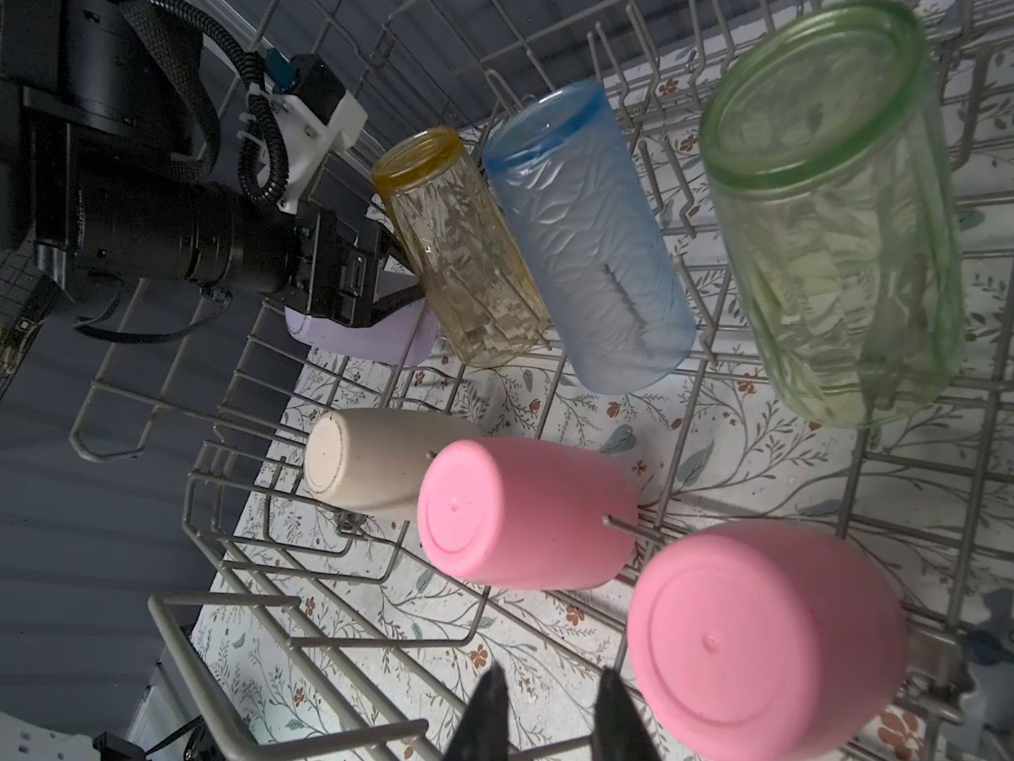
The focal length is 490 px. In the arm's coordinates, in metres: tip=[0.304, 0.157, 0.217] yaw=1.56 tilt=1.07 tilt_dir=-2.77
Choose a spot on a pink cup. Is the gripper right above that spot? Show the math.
Pink cup: at (519, 500)
Where the gripper would land: (678, 696)
Error right in the image ≈ -0.065 m
Error up in the image ≈ 0.067 m
Image right, in the arm's axes = (cos(yaw), sin(yaw)) = (cos(1.56), sin(1.56)) = (0.011, 1.000)
Image up, in the arm's axes = (-sin(yaw), cos(yaw)) = (-1.000, 0.011)
Move = error right * image right + error up * image up = -0.065 * (0.011, 1.000) + 0.067 * (-1.000, 0.011) = (-0.068, -0.064) m
New position = tip + move = (0.304, 0.157) + (-0.068, -0.064) = (0.236, 0.093) m
Length of the move = sqrt((-0.068)^2 + (-0.064)^2) = 0.093 m
Lined up (within 0.02 m)? 0.093 >= 0.02, so no
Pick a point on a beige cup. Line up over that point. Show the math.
Beige cup: at (368, 454)
Where the gripper would land: (678, 696)
Error right in the image ≈ -0.171 m
Error up in the image ≈ 0.112 m
Image right, in the arm's axes = (cos(yaw), sin(yaw)) = (cos(1.56), sin(1.56)) = (0.011, 1.000)
Image up, in the arm's axes = (-sin(yaw), cos(yaw)) = (-1.000, 0.011)
Move = error right * image right + error up * image up = -0.171 * (0.011, 1.000) + 0.112 * (-1.000, 0.011) = (-0.114, -0.170) m
New position = tip + move = (0.304, 0.157) + (-0.114, -0.170) = (0.190, -0.013) m
Length of the move = sqrt((-0.114)^2 + (-0.170)^2) = 0.205 m
Lined up before moving (within 0.02 m)? 0.205 >= 0.02, so no
